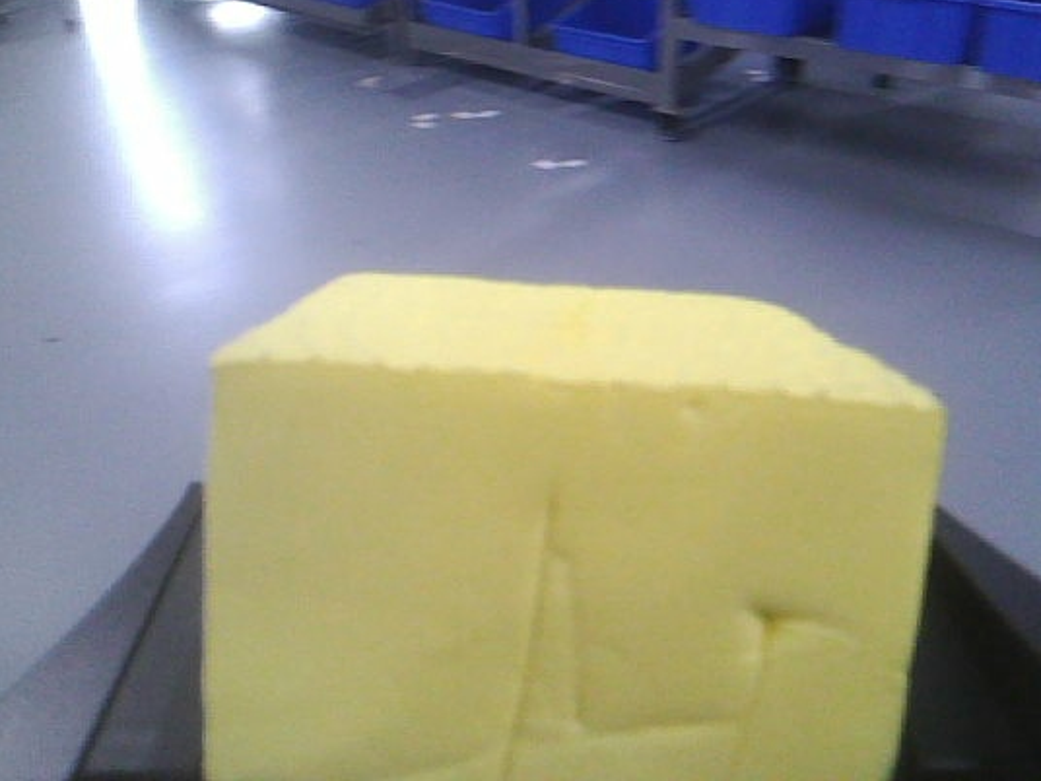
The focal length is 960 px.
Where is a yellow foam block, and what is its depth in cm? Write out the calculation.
Position in the image: (573, 508)
Endpoints: (204, 527), (931, 527)
Size in the image = 931 - 204 = 727 px
Actual size ~ 6.0 cm
Depth = focal length * actual size / size in the image = 960 * 6.0 / 727 = 7.9 cm
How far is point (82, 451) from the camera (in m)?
1.58
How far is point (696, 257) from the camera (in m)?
2.45
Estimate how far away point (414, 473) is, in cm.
7.7
